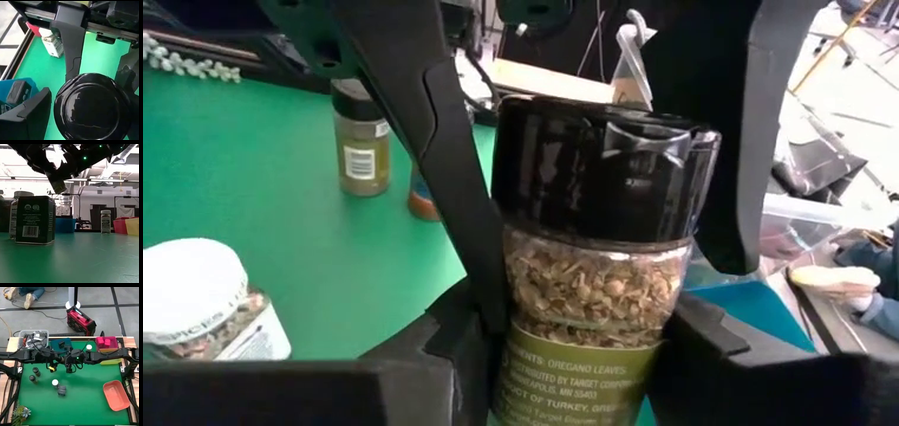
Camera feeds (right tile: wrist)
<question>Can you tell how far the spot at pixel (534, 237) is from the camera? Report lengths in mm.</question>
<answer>About 70 mm</answer>
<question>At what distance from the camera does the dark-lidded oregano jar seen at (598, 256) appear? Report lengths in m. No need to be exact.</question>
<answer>About 0.07 m</answer>
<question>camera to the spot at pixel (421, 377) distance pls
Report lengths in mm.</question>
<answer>About 49 mm</answer>
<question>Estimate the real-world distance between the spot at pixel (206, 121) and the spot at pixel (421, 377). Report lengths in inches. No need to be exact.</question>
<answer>About 15 in</answer>
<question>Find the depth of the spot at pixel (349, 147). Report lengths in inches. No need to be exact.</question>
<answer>About 11 in</answer>
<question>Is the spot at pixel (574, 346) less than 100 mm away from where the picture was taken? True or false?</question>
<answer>True</answer>
